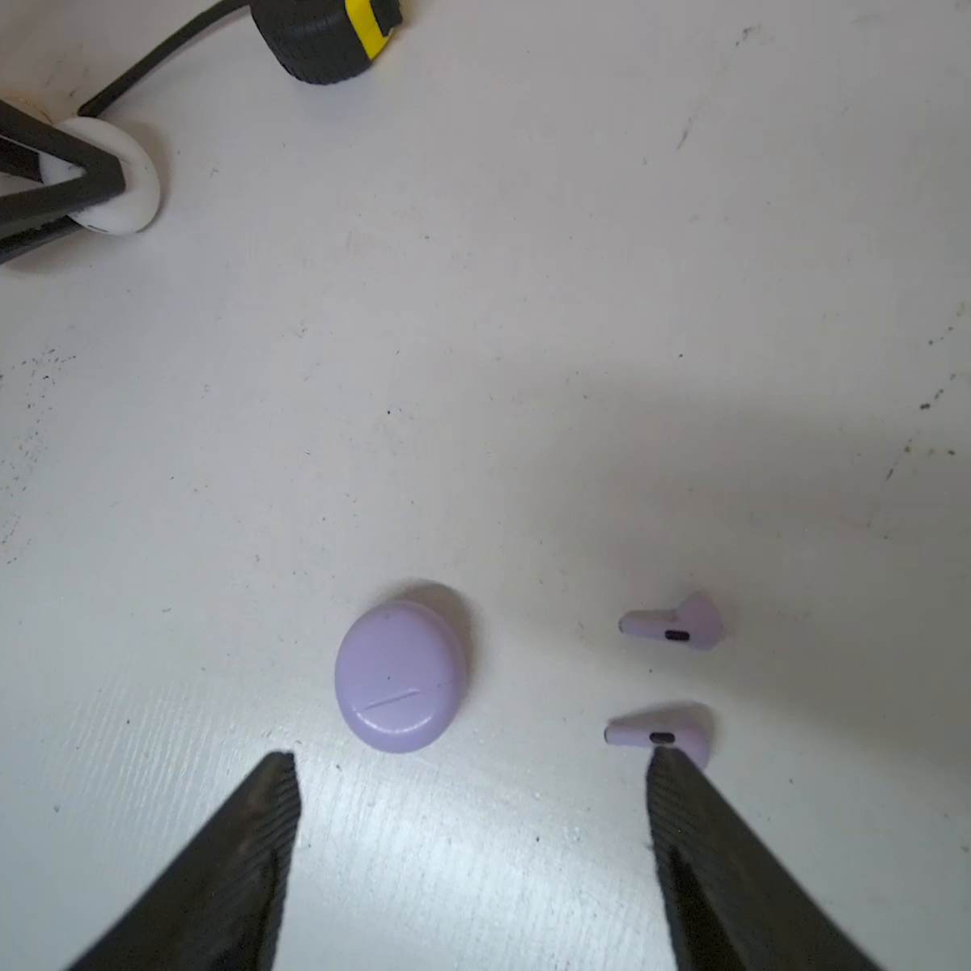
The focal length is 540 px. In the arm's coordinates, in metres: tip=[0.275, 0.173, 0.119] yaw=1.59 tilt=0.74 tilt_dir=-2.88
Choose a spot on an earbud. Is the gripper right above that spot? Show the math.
Earbud: pixel (676, 726)
Going straight down, the gripper lands at: (534, 694)
Offset right in the picture: about 0.048 m
Offset up in the picture: about -0.008 m
Picture right, in the arm's axes = (cos(yaw), sin(yaw)) = (cos(1.59), sin(1.59)) = (-0.019, 1.000)
Picture up, in the arm's axes = (-sin(yaw), cos(yaw)) = (-1.000, -0.019)
Move = offset right * picture right + offset up * picture up = 0.048 * (-0.019, 1.000) + (-0.008) * (-1.000, -0.019) = (0.007, 0.048) m
Goal = tip + move = (0.275, 0.173) + (0.007, 0.048) = (0.282, 0.221) m
Distance to move = sqrt(0.007^2 + 0.048^2) = 0.049 m
Lined up (within 0.02 m)? 0.049 >= 0.02, so no
